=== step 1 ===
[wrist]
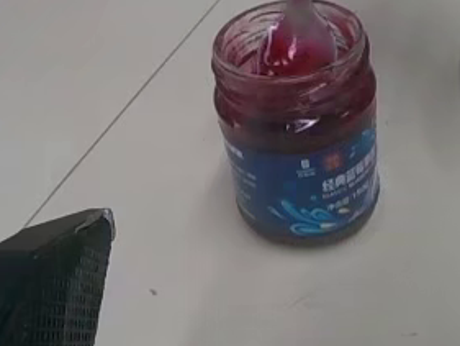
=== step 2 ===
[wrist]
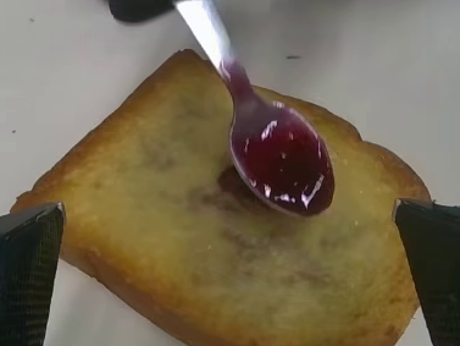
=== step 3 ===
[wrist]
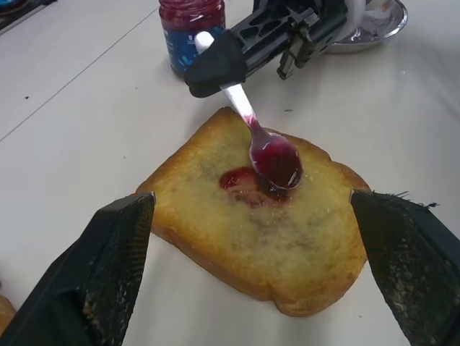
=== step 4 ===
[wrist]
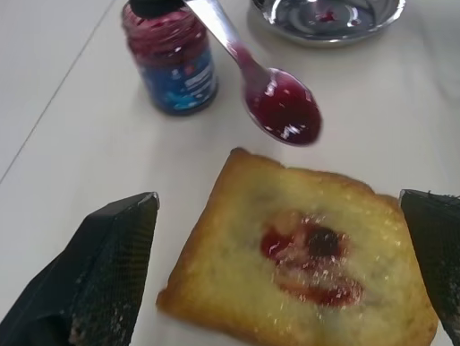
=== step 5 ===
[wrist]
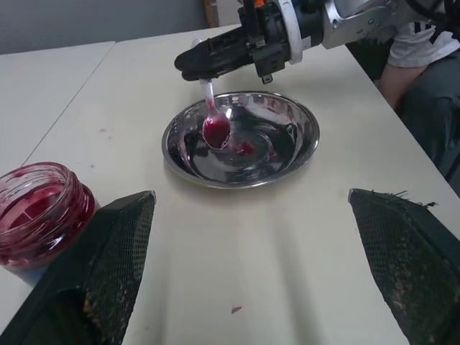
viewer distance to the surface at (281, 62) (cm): 28.0
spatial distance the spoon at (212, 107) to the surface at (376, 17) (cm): 17.4
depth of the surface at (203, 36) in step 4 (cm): 24.8
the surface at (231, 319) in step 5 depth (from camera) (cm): 17.7
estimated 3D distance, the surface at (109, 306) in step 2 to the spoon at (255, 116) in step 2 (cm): 9.4
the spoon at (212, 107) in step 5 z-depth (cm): 29.0
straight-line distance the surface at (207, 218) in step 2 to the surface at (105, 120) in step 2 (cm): 6.8
